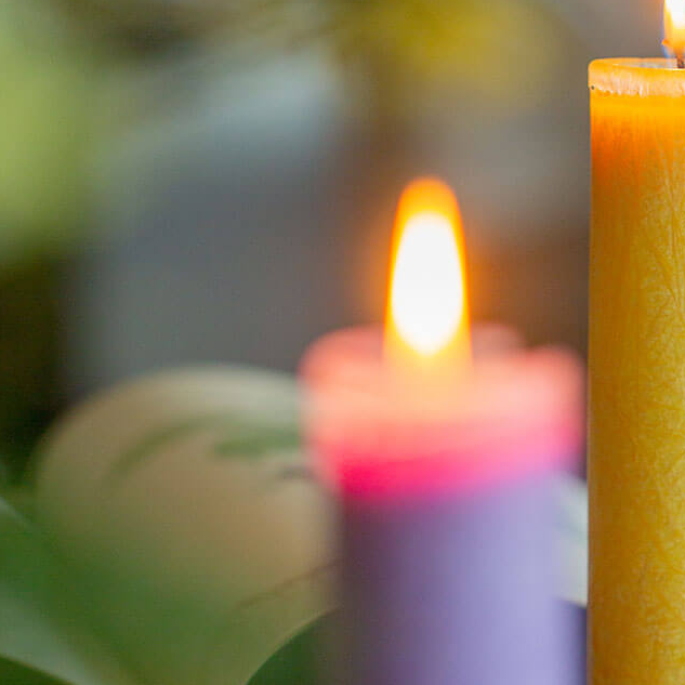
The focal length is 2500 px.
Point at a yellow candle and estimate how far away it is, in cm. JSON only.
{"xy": [680, 446], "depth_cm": 55.9}
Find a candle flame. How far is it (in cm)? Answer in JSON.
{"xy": [427, 282], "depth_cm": 37.7}
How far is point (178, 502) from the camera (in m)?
0.692
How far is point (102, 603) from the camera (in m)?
0.286
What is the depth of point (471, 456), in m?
0.368
